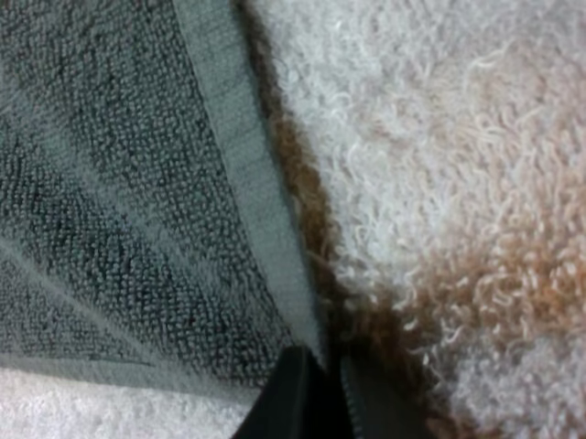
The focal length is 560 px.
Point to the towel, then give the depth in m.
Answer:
[138,200], 0.136 m

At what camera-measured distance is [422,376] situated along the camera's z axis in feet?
0.330

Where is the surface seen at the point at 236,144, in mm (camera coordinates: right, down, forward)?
(-14, -18, 121)

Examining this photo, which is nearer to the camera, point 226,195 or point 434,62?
point 434,62

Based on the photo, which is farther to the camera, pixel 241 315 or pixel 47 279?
pixel 47 279

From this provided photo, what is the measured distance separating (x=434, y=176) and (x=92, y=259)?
3.58 inches

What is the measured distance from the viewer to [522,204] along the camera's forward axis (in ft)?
0.296

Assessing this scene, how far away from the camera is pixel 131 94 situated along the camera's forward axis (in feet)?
0.449

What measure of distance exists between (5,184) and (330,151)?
0.103 metres

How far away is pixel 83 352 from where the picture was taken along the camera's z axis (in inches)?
5.91

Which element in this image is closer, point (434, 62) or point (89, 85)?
point (434, 62)

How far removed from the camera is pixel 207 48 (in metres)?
0.124

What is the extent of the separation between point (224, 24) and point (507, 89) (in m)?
0.062

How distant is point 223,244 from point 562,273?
0.222 ft

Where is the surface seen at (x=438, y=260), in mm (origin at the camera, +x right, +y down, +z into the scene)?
(24, 6, 98)

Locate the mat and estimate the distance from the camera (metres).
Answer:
(439, 164), 0.097 metres

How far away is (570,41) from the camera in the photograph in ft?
0.276

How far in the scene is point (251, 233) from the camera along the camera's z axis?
119mm

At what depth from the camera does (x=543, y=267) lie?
0.090m
